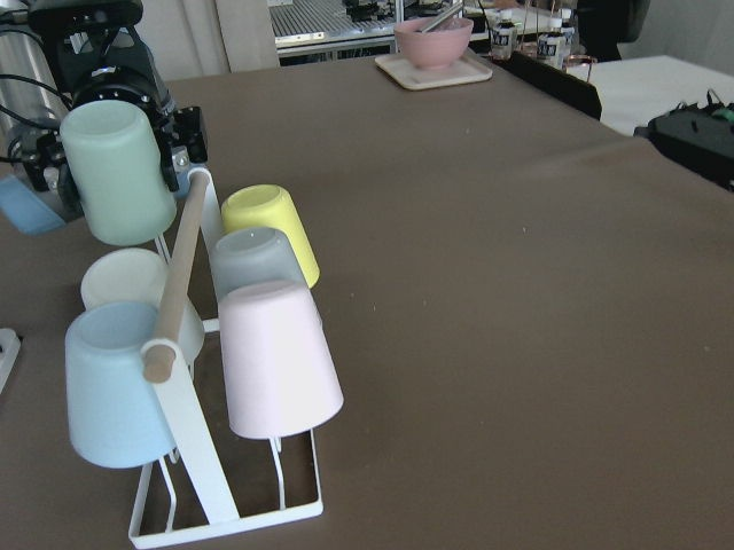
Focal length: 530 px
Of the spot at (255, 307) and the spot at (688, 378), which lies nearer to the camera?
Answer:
The spot at (255, 307), by the look of it.
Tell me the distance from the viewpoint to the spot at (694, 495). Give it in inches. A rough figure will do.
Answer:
It's roughly 14 in from the lens.
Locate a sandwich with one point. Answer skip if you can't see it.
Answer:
skip
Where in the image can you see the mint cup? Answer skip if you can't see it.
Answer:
(115, 172)
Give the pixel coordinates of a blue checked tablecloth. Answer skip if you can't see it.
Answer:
skip
